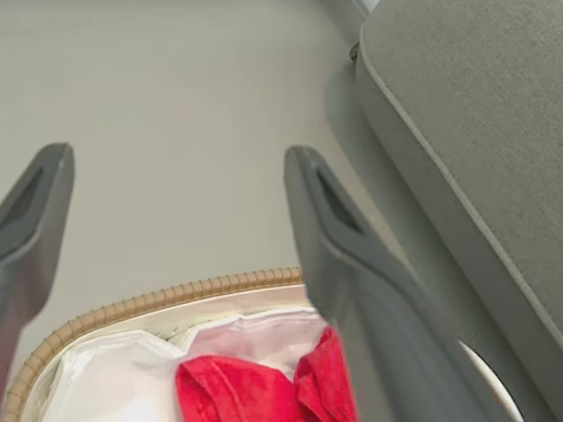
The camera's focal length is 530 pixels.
Question: What's the range from the camera to the spot at (98, 89)? I need it in millimetres. No need to be exact.
Answer: 639 mm

Question: Estimate the distance from the camera to the spot at (555, 241). I need it in millimetres. No need to be exact.
Answer: 488 mm

Question: Am I right that the spot at (144, 396) is closer to the camera than the spot at (488, 276), or not?
Answer: yes

Question: So how far away from us is the spot at (325, 91) in this picture? I need it in millimetres. No need to be exact.
Answer: 786 mm

Question: Are the camera and the spot at (443, 17) separated by more than 1000 mm?
Answer: no

Question: How much is the distance from the spot at (429, 189) to the spot at (555, 241)? I need it in millimetres. No need to be exact.
Answer: 142 mm

Question: how far away is the spot at (429, 189) from the camera in this shot
I need it in millimetres. No need to be exact.
Answer: 603 mm

Question: Measure the spot at (488, 276) to the spot at (144, 396), straight line. I need it in millimetres. No need to be exact.
Answer: 349 mm

